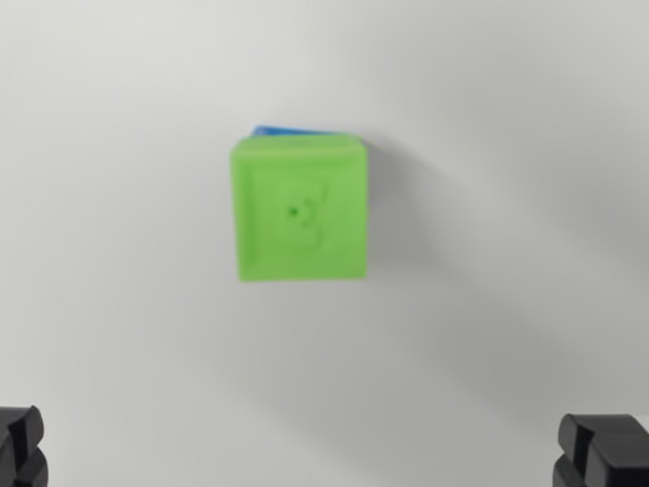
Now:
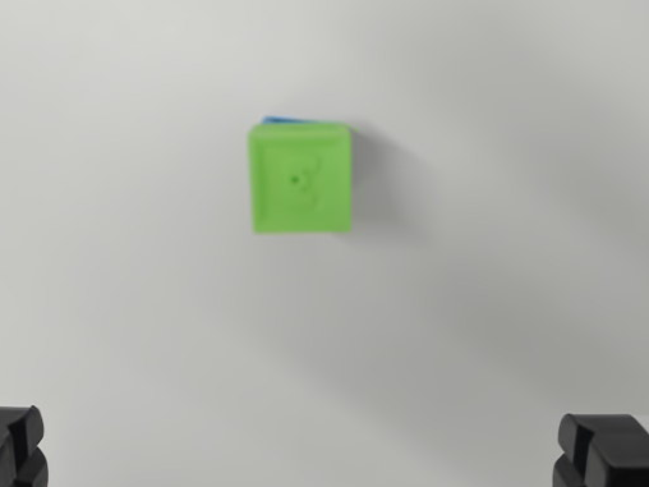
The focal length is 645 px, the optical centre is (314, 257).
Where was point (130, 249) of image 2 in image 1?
[95, 288]
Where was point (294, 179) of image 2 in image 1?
[293, 211]
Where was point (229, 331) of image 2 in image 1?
[216, 386]
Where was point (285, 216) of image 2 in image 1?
[281, 260]
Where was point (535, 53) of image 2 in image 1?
[596, 45]
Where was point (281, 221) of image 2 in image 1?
[276, 266]
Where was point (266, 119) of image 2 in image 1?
[257, 130]
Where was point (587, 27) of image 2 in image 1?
out of view
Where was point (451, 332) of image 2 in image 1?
[486, 387]
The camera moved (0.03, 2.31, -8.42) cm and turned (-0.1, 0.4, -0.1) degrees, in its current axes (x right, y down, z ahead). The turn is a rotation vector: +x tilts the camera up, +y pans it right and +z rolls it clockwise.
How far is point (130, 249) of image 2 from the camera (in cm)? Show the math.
Same point in image 1: (95, 288)
Lens distortion: small
Corrected for the turn = (95, 288) rotated by (0.1, -0.4, 0.1) degrees = (90, 287)
Disparity in x = 90 − 130 = -40 px
Pixels from centre = 90 − 314 = -224 px
Depth = (focal length × move right − pixels from centre × move ahead) ÷ disparity = (645 × 0.03 − (-224) × (-8.42)) ÷ (-40) = (19.35 − 1886.08) ÷ (-40) = -1866.73 ÷ (-40) = 46.7 cm
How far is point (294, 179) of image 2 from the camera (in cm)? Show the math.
Same point in image 1: (293, 211)
Lens distortion: small
Corrected for the turn = (293, 211) rotated by (0.1, -0.4, 0.1) degrees = (289, 210)
Disparity in y = 210 − 179 = 31 px
Pixels from centre = 210 − 257 = -47 px
Depth = (focal length × move down − pixels from centre × move ahead) ÷ disparity = (645 × 2.31 − (-47) × (-8.42)) ÷ 31 = (1489.95 − 395.74) ÷ 31 = 1094.21 ÷ 31 = 35.3 cm
